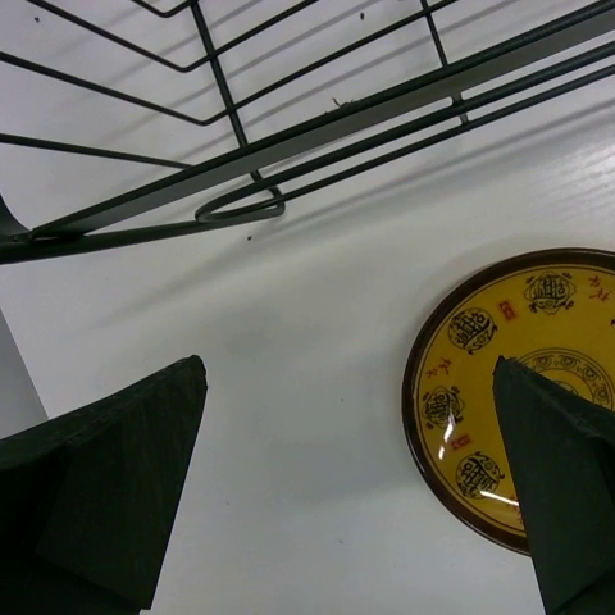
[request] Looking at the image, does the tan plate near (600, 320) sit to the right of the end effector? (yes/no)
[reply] yes
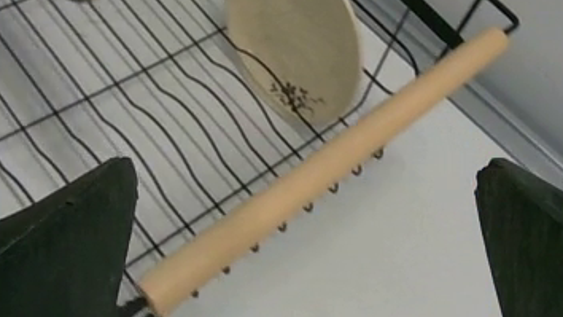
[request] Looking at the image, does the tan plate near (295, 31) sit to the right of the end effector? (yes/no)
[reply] no
